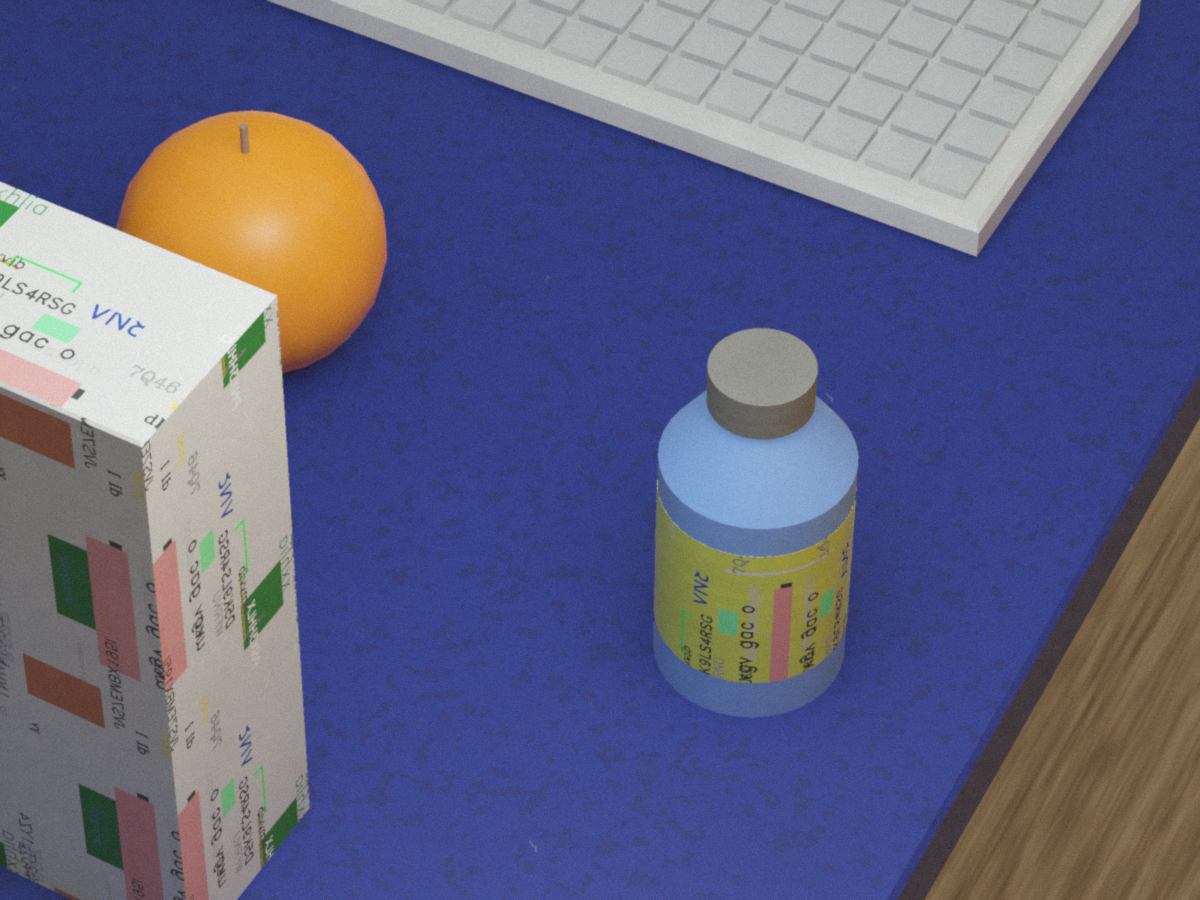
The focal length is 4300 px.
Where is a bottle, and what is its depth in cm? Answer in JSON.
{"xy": [754, 532], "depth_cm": 117.7}
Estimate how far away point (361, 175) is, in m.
1.303
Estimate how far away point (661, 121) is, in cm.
139.4
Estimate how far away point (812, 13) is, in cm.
142.4
